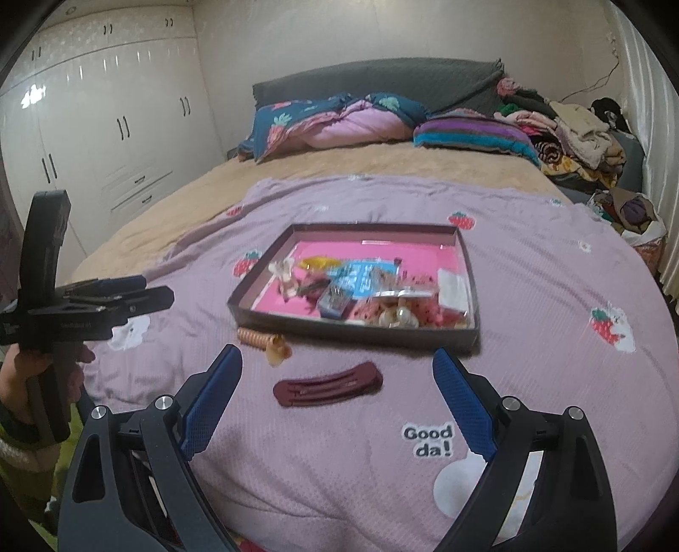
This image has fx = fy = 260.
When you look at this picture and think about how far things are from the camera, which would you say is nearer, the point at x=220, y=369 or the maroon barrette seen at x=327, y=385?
point at x=220, y=369

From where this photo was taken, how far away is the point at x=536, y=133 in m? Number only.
1.005

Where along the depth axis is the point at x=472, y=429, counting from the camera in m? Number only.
0.070

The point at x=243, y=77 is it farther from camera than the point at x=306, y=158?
Yes.

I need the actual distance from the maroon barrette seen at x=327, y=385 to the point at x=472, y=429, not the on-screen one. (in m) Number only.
0.197

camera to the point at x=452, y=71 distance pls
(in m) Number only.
1.360

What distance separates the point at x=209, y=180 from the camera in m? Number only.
1.295

